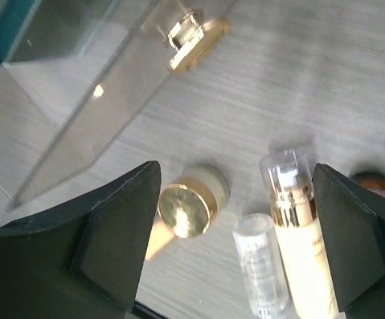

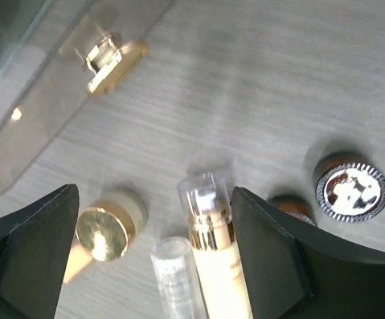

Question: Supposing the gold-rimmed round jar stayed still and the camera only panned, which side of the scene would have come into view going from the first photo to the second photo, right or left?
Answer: right

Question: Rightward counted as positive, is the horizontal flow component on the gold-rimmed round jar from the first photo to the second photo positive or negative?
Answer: negative

